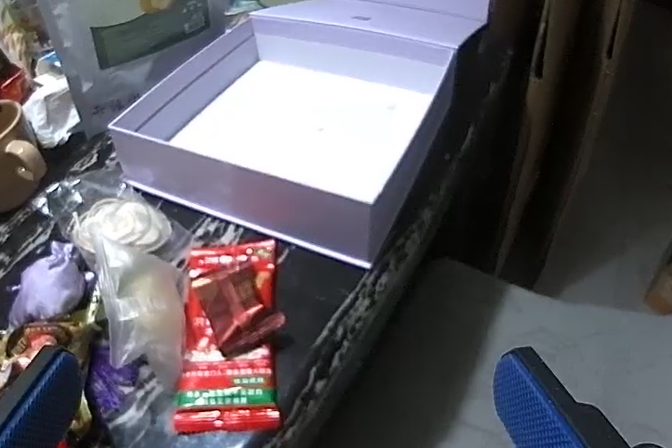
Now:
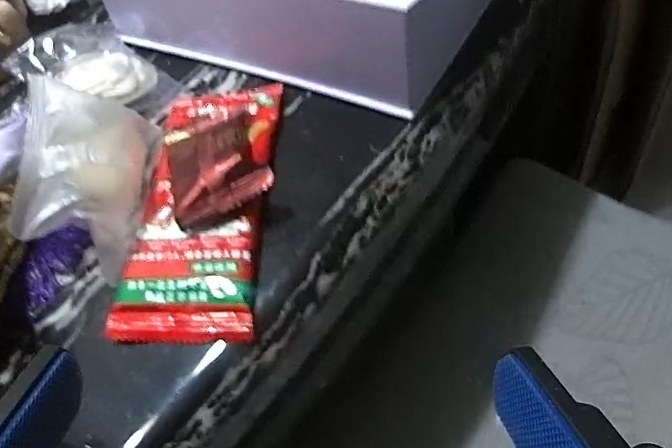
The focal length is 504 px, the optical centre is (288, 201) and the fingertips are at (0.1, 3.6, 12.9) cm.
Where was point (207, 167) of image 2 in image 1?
[237, 311]
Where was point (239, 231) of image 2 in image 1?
[262, 355]
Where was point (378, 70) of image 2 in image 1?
[348, 237]
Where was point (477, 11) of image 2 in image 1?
[413, 174]
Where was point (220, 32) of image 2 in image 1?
[220, 194]
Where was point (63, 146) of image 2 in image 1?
[131, 297]
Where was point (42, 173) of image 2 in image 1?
[121, 318]
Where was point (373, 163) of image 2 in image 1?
[345, 302]
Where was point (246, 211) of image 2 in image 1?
[265, 341]
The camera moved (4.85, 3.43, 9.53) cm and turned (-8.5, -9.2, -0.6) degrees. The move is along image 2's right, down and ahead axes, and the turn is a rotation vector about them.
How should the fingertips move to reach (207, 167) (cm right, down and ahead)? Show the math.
Same point in image 1: (237, 311)
Lens distortion: small
Corrected for the turn = (237, 311) rotated by (8.5, 9.2, 0.6) degrees = (318, 234)
Parallax in x = 318 − 207 = 111 px
Pixels from centre = 318 − 288 = 30 px
Depth = (focal length × move right − pixels from centre × move ahead) ÷ parallax = (504 × 4.85 − 30 × 9.53) ÷ 111 = (2444.4 − 285.9) ÷ 111 = 2158.5 ÷ 111 = 19.4 cm
Right of the camera = (x − centre x) × depth ÷ focal length = (207 − 288) × 19.4 ÷ 504 = -3.1 cm
Down from the camera = (y − centre y) × depth ÷ focal length = (167 − 201) × 19.4 ÷ 504 = -1.3 cm
From the fingertips = (right, down, depth) − fingertips = (-3.1, -1.3, 19.4) − (0.1, 3.6, 12.9) = (-3.2, -4.9, 6.5) cm
Is that point where the fingertips would close? no
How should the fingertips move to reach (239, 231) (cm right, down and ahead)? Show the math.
Same point in image 1: (262, 355)
Lens distortion: small
Corrected for the turn = (262, 355) rotated by (8.5, 9.2, 0.6) degrees = (342, 277)
Parallax in x = 342 − 239 = 103 px
Pixels from centre = 342 − 288 = 54 px
Depth = (focal length × move right − pixels from centre × move ahead) ÷ parallax = (504 × 4.85 − 54 × 9.53) ÷ 103 = (2444.4 − 514.62) ÷ 103 = 1929.78 ÷ 103 = 18.7 cm
Right of the camera = (x − centre x) × depth ÷ focal length = (239 − 288) × 18.7 ÷ 504 = -1.8 cm
Down from the camera = (y − centre y) × depth ÷ focal length = (231 − 201) × 18.7 ÷ 504 = 1.1 cm
From the fingertips = (right, down, depth) − fingertips = (-1.8, 1.1, 18.7) − (0.1, 3.6, 12.9) = (-1.9, -2.5, 5.8) cm
Is that point where the fingertips would close? no
